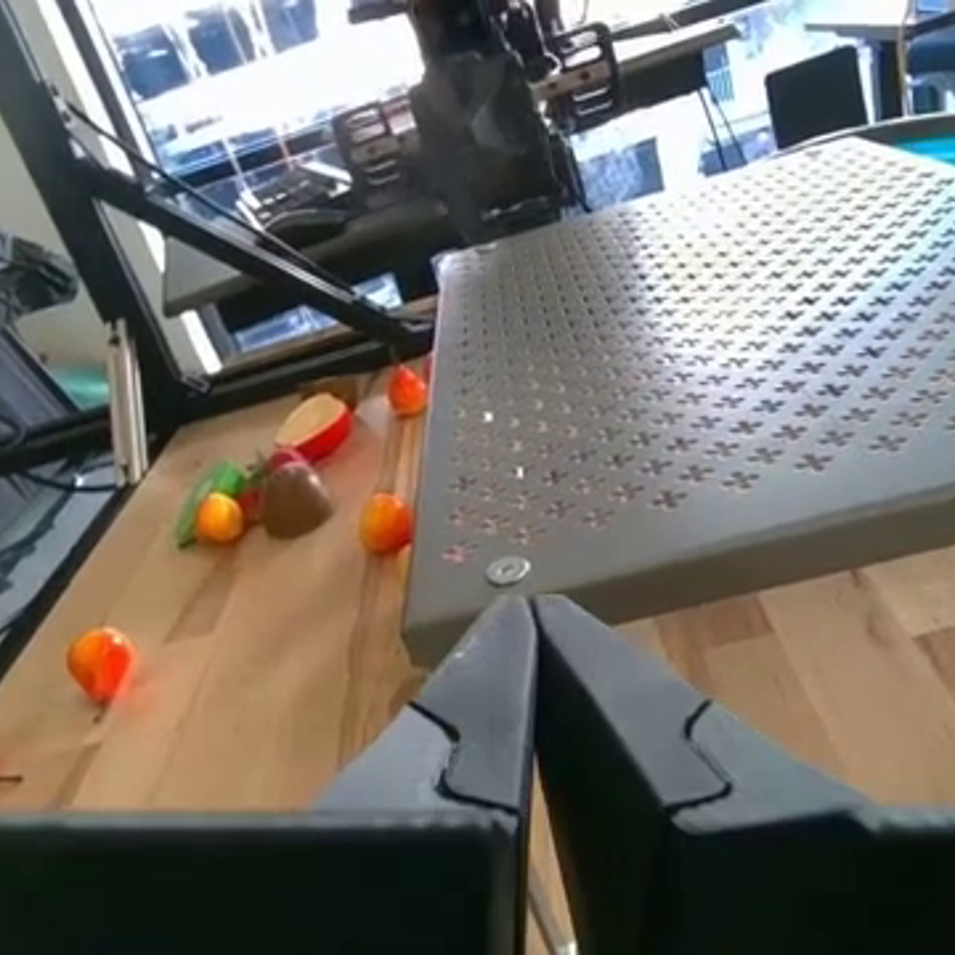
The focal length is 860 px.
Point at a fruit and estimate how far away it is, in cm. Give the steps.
Position in the image: (104, 653)
Edge pixels: (86, 687), (114, 630)
Size in pixels = √((114 − 86)² + (687 − 630)²) = 64 px
True size ≈ 3.1 cm
Distance from the camera = focal length × true size ÷ size in pixels = 860 × 3.1 ÷ 64 = 41.7 cm
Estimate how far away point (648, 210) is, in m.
0.413
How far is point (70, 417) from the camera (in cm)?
85.9
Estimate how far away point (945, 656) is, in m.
0.306
